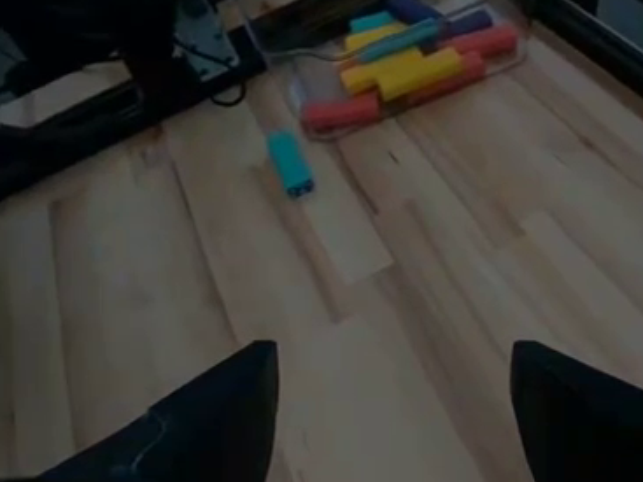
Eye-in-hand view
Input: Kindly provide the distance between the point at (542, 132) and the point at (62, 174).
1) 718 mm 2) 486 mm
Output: 2
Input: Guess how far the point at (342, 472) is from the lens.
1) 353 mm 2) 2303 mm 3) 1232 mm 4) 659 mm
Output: 1
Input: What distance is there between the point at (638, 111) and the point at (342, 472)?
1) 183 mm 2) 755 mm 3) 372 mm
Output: 3
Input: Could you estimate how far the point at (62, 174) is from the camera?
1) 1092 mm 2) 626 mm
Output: 2
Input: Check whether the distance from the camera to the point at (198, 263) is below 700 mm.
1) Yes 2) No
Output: 1
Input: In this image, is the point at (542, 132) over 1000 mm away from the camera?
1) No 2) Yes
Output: 1
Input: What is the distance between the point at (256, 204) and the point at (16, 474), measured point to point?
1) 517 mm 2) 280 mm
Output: 2
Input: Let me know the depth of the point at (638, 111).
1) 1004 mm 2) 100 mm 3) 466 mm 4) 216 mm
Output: 3
